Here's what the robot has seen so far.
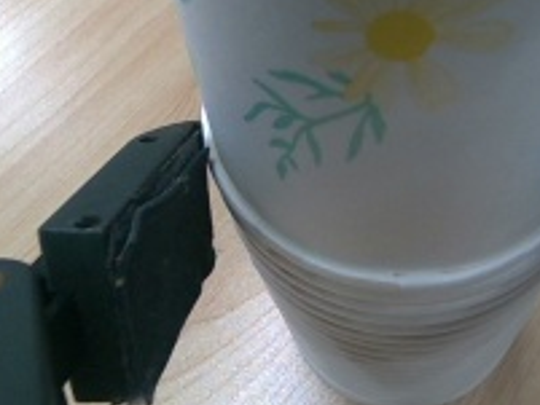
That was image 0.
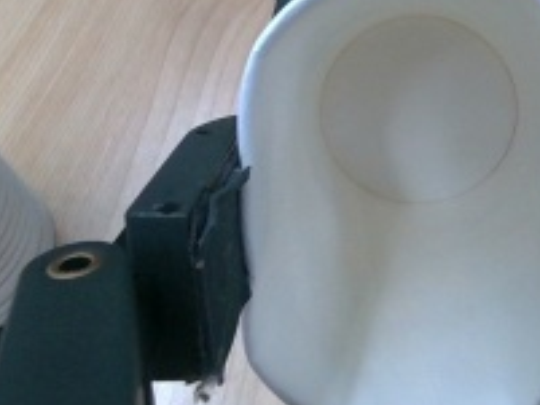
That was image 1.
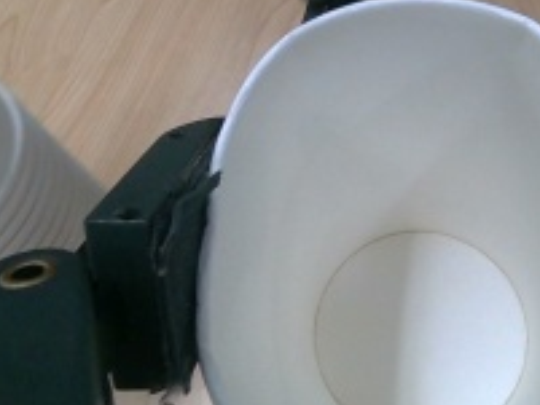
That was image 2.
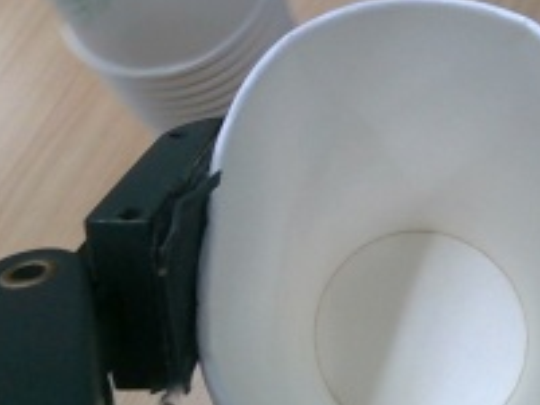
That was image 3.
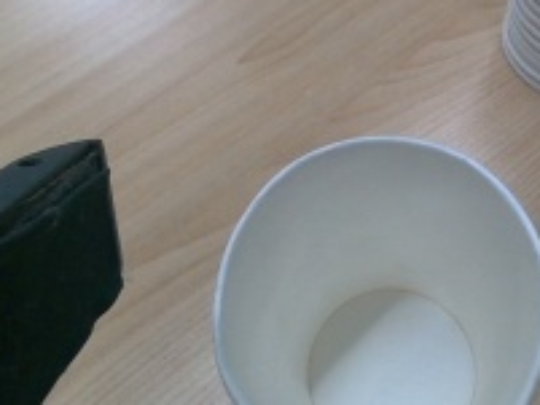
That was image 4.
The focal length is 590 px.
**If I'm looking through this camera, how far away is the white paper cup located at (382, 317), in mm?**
197

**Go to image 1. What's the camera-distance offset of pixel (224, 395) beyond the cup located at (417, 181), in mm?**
80

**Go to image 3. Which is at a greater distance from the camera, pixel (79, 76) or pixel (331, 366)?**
pixel (79, 76)

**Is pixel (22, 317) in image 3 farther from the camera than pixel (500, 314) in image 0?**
No

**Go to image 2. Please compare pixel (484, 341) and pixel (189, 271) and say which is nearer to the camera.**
pixel (189, 271)

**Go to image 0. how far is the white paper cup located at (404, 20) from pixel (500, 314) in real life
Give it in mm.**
60

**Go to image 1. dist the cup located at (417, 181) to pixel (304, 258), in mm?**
42

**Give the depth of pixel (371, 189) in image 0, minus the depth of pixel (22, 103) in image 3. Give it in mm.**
-260

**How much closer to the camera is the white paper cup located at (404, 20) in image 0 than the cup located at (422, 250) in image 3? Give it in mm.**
88

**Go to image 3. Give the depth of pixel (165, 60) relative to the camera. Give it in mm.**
180

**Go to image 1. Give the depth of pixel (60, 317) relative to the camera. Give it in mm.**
72

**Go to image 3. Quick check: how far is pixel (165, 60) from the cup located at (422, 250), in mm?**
97

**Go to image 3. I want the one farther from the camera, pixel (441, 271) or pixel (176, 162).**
pixel (441, 271)

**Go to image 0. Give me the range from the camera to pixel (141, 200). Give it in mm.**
81

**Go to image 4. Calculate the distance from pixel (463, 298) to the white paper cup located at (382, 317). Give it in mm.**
30

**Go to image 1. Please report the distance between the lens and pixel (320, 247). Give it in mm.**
124

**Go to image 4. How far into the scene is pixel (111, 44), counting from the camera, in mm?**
287

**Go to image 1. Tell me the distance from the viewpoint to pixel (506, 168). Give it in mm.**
129

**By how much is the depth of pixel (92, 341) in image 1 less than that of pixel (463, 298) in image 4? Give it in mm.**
110

